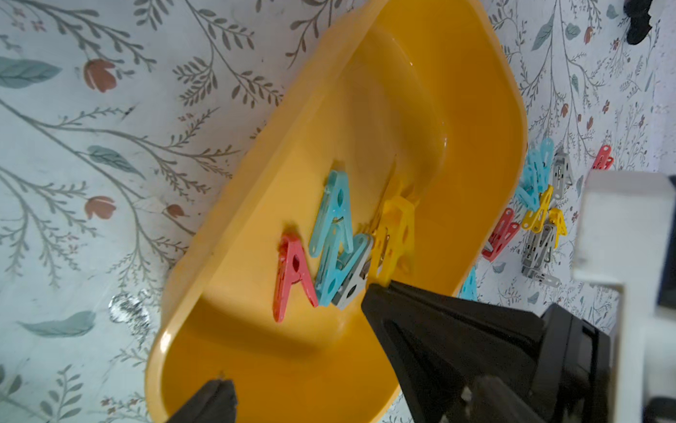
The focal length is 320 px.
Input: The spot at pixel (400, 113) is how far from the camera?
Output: 228 millimeters
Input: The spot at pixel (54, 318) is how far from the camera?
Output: 163 millimeters
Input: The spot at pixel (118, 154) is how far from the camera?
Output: 157 millimeters
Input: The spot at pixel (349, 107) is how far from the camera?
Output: 206 millimeters
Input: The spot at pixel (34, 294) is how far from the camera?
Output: 157 millimeters
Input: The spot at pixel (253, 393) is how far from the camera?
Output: 197 millimeters
